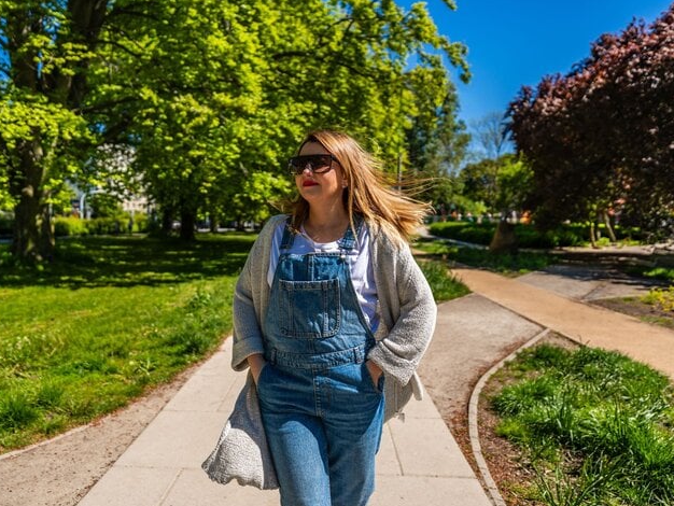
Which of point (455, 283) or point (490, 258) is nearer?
point (455, 283)

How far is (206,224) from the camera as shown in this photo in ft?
250

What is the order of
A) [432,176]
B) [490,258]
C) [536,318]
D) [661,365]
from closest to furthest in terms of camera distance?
[432,176] < [661,365] < [536,318] < [490,258]

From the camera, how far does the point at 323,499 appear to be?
5.88 feet

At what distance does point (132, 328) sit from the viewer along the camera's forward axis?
7.13 metres

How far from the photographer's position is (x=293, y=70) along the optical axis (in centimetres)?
1504

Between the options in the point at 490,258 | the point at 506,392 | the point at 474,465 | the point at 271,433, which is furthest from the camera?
the point at 490,258

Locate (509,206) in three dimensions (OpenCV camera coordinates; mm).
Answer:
(9296, -2515, 24844)

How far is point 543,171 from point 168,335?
16169 millimetres

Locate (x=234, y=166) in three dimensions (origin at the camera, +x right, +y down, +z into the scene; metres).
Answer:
(-2.92, -2.46, 13.37)

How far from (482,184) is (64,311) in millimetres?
43326

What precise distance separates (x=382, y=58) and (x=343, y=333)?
15.3 metres

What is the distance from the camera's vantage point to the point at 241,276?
2.04 metres

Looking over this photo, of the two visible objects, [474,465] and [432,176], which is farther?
[474,465]

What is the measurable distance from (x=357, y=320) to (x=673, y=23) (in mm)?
17082

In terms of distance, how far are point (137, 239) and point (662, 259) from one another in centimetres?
2916

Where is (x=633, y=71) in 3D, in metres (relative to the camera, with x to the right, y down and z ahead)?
(8.42, -5.15, 13.09)

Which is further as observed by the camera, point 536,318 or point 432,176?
point 536,318

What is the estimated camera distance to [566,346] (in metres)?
6.07

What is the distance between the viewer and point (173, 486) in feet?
9.82

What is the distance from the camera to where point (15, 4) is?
414 inches

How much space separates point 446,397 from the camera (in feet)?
15.4

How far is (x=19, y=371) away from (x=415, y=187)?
508 cm
